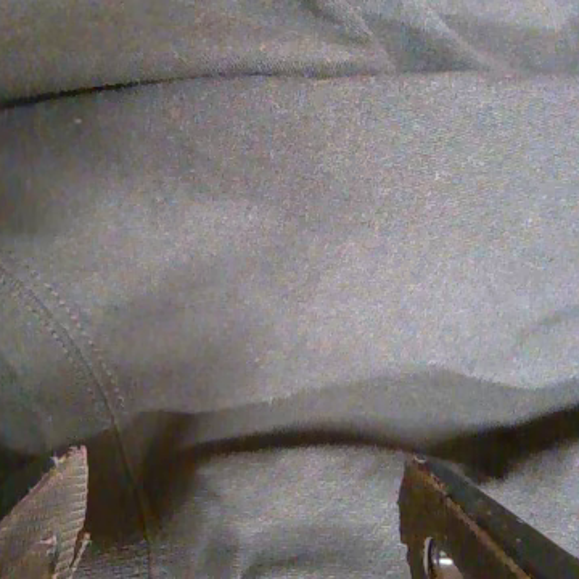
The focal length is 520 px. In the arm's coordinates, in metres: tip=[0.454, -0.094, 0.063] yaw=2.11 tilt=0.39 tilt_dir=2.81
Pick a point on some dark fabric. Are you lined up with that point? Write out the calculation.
Dark fabric: at (243, 242)
Going straight down, the gripper lands at: (175, 353)
Offset right in the image ≈ 0.021 m
Offset up in the image ≈ 0.034 m
Image right, in the arm's axes = (cos(yaw), sin(yaw)) = (cos(2.11), sin(2.11)) = (-0.513, 0.858)
Image up, in the arm's axes = (-sin(yaw), cos(yaw)) = (-0.858, -0.513)
Move = offset right × image right + offset up × image up = 0.021 × (-0.513, 0.858) + 0.034 × (-0.858, -0.513) = (-0.040, 0.001) m
Goal = tip + move = (0.454, -0.094) + (-0.040, 0.001) = (0.414, -0.093) m
Distance to move = √((-0.040)² + 0.001²) = 0.040 m
Lined up (within 0.02 m)? 0.040 ≥ 0.02, so no
